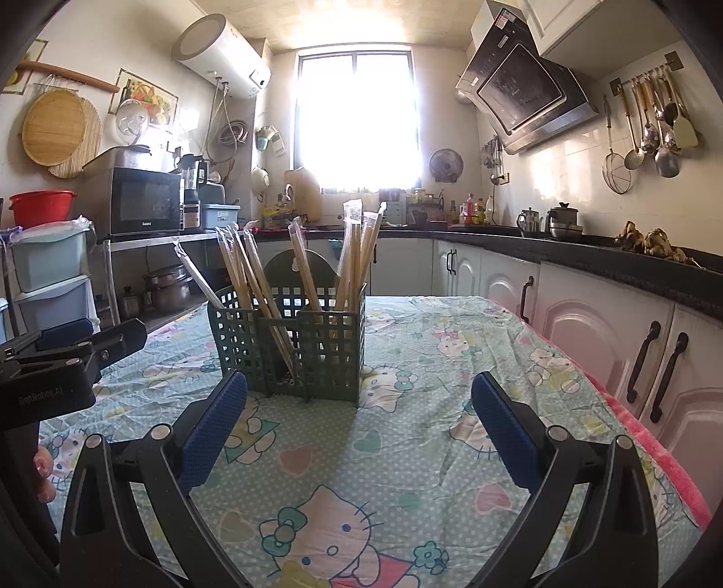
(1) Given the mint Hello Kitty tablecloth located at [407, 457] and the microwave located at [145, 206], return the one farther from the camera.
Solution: The microwave
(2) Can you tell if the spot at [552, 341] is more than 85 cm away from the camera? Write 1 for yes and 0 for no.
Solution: 0
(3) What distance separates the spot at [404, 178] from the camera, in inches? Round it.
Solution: 87 in
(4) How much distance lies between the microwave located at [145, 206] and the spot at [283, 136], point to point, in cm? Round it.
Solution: 171 cm
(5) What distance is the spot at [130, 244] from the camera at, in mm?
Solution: 757 mm
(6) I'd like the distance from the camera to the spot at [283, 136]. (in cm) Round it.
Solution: 213 cm
